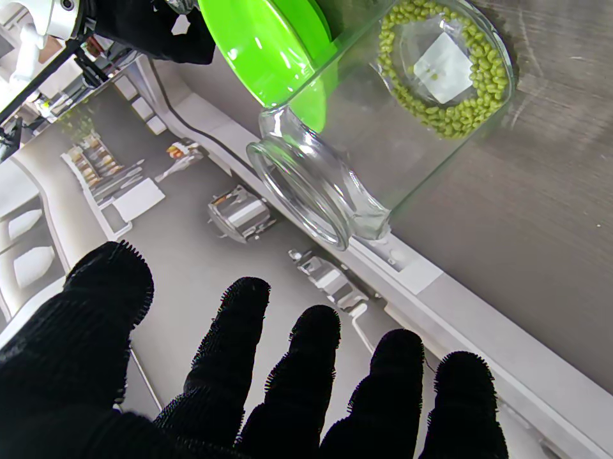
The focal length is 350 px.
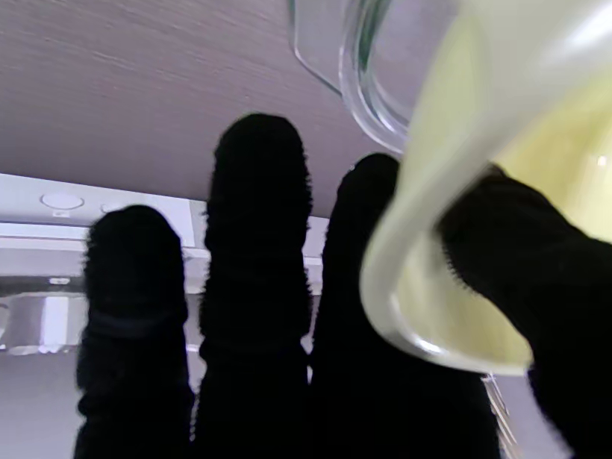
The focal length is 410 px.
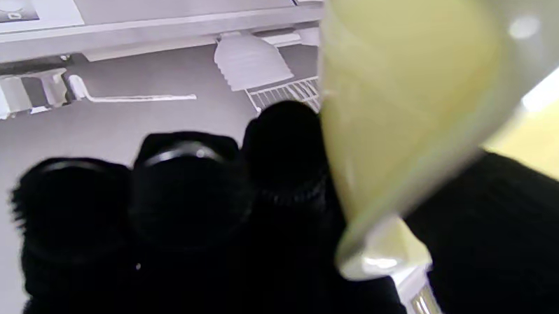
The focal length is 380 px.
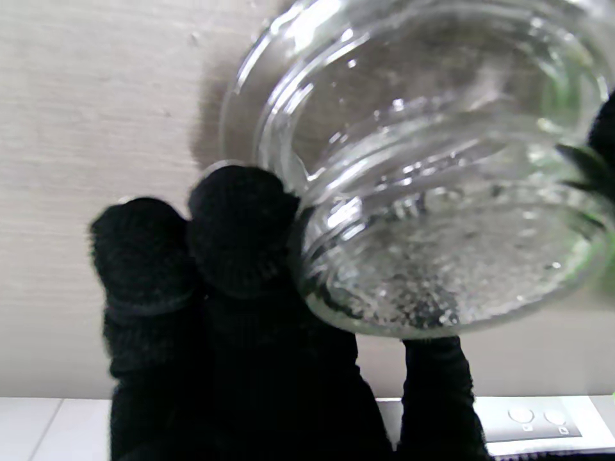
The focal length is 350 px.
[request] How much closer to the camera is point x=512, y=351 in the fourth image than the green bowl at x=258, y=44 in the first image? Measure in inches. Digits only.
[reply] 2.7
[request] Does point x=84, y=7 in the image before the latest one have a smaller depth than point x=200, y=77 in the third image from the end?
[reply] no
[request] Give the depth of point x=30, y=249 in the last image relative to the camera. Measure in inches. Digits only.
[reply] 5.6
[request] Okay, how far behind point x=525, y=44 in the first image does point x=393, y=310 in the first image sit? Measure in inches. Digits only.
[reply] 11.9
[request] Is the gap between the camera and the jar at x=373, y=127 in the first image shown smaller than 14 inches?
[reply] yes
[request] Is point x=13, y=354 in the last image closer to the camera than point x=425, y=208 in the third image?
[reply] no
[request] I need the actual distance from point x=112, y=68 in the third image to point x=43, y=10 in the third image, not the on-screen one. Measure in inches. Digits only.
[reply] 3.6
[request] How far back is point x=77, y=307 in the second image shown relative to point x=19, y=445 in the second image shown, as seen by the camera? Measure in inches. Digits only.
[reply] 2.1
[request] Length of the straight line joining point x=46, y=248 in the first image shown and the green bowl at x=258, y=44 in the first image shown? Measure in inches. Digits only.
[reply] 27.2
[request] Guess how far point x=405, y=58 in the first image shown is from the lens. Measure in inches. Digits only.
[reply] 10.5
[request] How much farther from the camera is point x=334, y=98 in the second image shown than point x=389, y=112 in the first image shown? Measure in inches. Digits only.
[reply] 2.5
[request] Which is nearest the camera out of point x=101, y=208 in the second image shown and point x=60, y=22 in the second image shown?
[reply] point x=60, y=22 in the second image shown
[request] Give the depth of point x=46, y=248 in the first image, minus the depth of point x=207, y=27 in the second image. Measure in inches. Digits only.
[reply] 19.1
